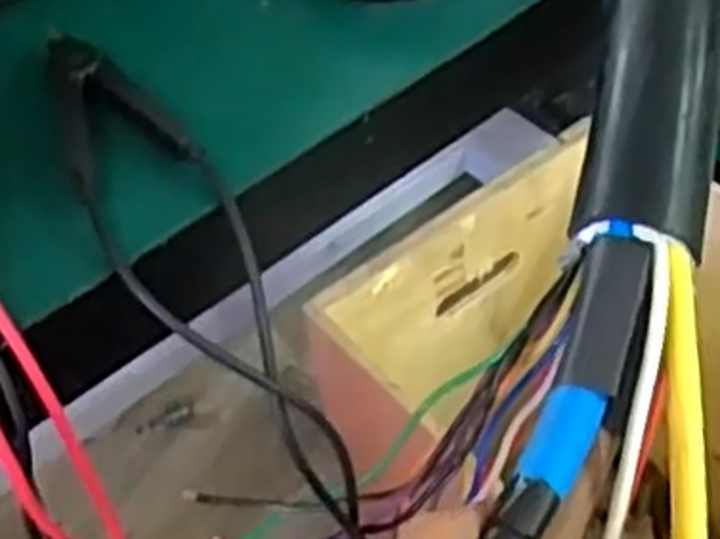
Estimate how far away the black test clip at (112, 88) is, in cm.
38.3
